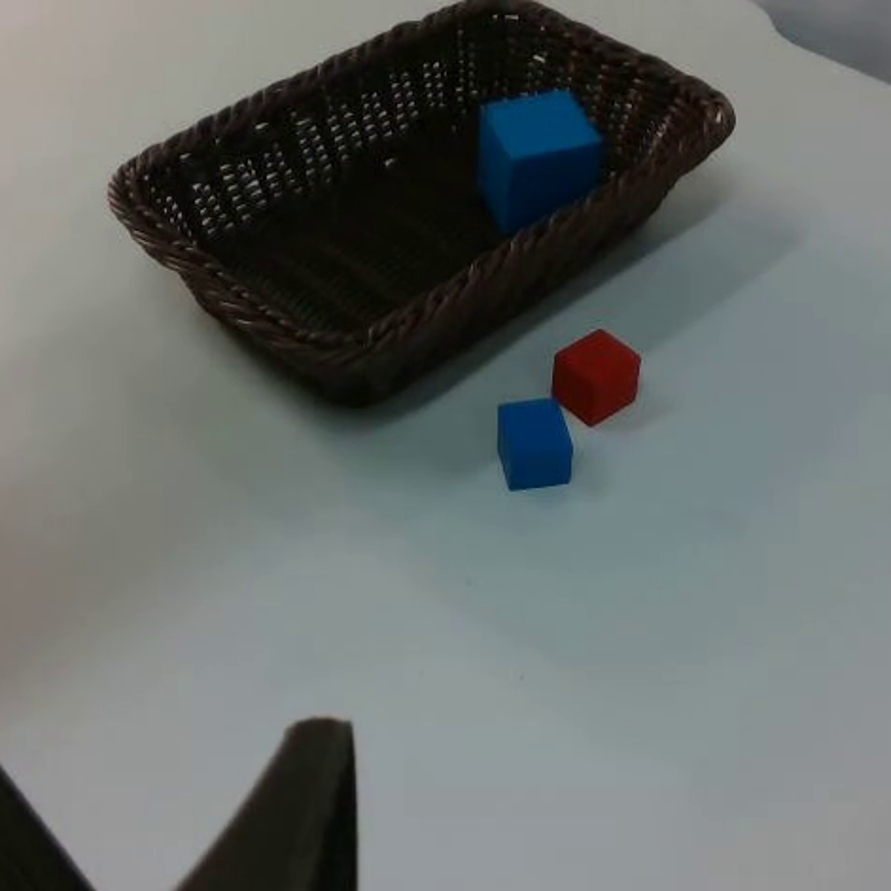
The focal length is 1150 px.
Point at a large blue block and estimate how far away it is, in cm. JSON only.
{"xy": [536, 159], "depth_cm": 59.0}
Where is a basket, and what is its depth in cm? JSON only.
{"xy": [273, 313], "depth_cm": 50.7}
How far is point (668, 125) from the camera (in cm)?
63.7
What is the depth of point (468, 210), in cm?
65.0
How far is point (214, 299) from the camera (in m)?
0.52
